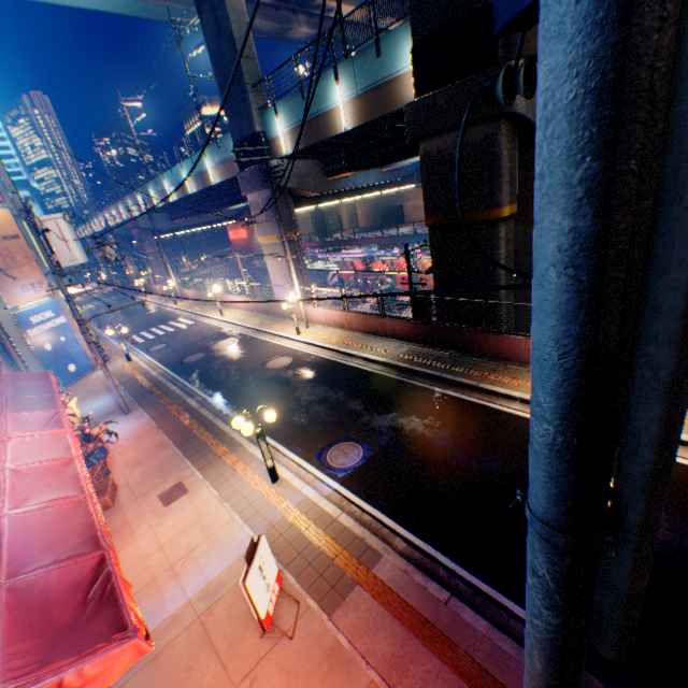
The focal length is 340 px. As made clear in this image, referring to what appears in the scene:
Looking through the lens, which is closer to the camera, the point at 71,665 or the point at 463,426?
the point at 71,665

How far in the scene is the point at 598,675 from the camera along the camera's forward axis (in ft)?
15.8

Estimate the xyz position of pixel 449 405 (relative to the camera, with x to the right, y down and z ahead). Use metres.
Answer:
(3.41, 1.99, 11.09)

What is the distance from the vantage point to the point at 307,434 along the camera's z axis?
11102mm

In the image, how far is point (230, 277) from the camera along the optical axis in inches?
2137

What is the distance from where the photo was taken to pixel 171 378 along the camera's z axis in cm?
1748

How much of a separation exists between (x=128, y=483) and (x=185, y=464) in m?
1.65

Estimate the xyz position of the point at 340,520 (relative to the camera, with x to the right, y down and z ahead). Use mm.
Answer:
(-84, 3936, 7656)

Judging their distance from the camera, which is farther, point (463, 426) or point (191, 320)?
point (191, 320)

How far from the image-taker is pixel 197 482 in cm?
971

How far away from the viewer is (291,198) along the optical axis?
2212cm

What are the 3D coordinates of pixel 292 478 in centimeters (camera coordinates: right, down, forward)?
(-135, 358, 912)

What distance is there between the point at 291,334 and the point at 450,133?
479 inches

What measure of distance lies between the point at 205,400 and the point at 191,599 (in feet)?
29.0

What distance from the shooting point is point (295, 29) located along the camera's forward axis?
35562 mm

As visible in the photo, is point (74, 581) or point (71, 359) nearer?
point (74, 581)

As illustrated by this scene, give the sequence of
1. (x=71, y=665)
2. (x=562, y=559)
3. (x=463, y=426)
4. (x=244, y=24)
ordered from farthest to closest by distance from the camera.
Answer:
(x=244, y=24) → (x=463, y=426) → (x=71, y=665) → (x=562, y=559)

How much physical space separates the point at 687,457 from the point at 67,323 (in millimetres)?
25889

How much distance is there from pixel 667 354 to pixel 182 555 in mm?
9313

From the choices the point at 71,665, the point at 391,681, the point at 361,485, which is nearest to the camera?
the point at 71,665

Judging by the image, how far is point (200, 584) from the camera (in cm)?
691

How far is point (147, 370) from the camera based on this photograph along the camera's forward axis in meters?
18.7

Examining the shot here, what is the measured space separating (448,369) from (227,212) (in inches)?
1886
